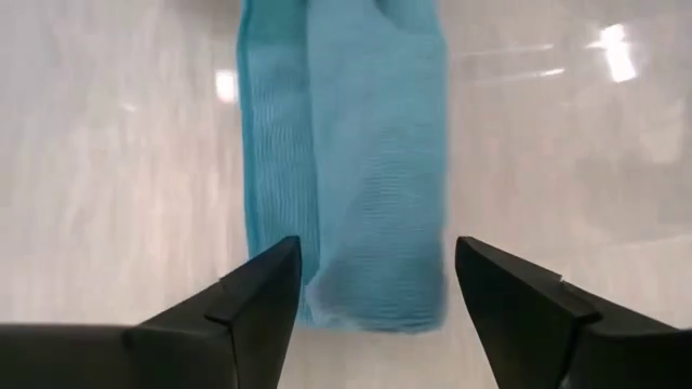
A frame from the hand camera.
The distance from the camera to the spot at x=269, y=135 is 15.5 cm.
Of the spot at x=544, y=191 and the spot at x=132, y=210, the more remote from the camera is the spot at x=544, y=191.
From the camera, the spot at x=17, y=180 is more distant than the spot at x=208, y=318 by 8.5 cm.
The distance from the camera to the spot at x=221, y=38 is 17.3 cm.
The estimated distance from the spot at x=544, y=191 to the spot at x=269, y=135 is 13.9 cm.
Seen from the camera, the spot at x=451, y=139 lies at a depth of 17.7 cm.
